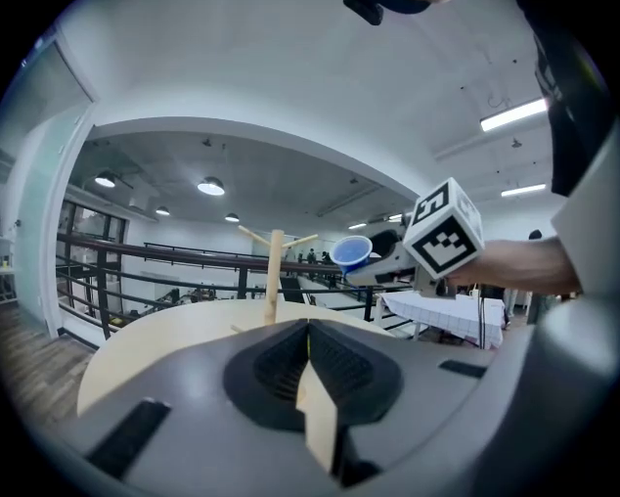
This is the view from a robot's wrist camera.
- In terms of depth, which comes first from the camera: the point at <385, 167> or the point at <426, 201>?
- The point at <426, 201>.
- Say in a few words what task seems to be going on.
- Hanging a cup on a wooden rack
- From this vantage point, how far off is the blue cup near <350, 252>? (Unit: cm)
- 27.3 cm.
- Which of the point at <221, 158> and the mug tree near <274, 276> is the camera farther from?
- The point at <221, 158>.
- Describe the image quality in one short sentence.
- The wide-angle view is strongly distorted, with dark, rounded corners.
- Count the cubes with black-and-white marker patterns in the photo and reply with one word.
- One
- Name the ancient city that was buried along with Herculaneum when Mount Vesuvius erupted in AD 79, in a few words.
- Pompeii
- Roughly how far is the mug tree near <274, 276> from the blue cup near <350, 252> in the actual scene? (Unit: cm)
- 14.9 cm.
